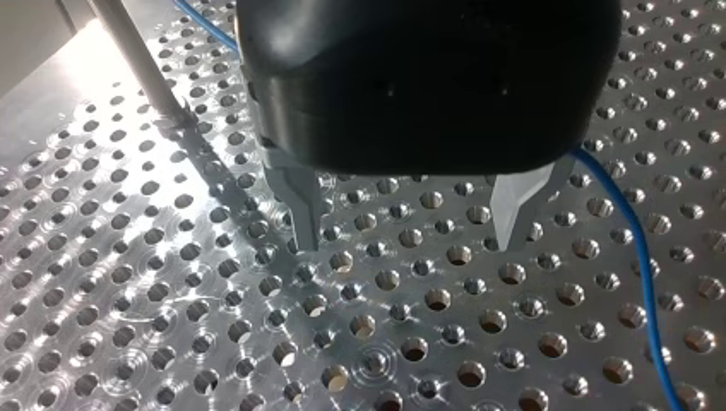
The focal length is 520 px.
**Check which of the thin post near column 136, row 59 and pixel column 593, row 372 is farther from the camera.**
the thin post near column 136, row 59

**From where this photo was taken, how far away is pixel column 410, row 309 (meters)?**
approx. 0.185m

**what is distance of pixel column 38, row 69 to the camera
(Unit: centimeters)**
approx. 30.5cm

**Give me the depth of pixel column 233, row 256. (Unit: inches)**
approx. 8.2in

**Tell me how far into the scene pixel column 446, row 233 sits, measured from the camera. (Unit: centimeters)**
approx. 20.1cm

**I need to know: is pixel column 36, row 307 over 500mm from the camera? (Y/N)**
N

